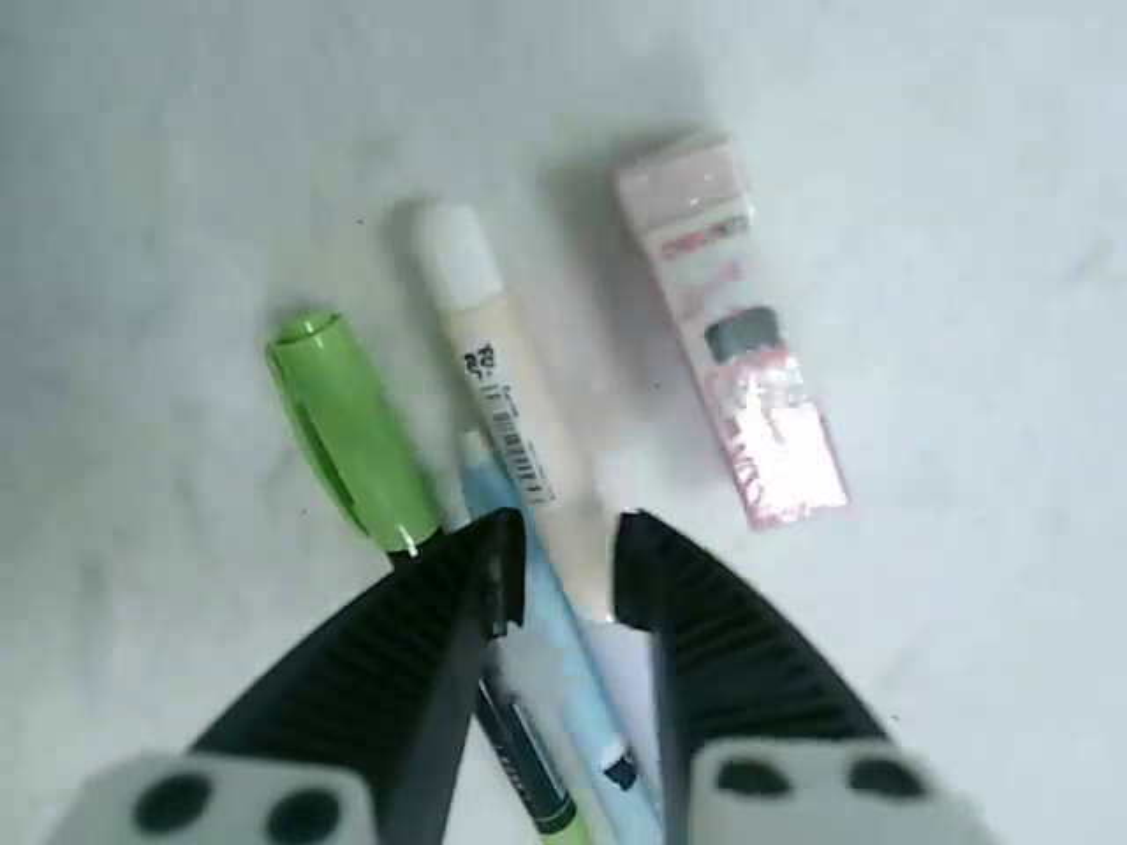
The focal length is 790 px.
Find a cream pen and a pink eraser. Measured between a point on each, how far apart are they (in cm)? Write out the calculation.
Cream pen: pixel (488, 393), depth ≈ 13.5 cm
Pink eraser: pixel (738, 333), depth ≈ 12.3 cm
Offset across the image ≈ 4.1 cm
Depth offset = 13.5 - 12.3 = 1.2 cm
Distance = sqrt(offset across the image^2 + depth offset^2) = sqrt(4.1^2 + 1.2^2) = 4.3 cm
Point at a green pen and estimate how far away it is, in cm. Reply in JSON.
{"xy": [347, 430], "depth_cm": 13.8}
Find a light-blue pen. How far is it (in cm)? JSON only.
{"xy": [578, 682], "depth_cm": 16.0}
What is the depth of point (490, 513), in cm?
13.2
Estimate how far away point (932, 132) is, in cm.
12.0
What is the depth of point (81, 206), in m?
0.128
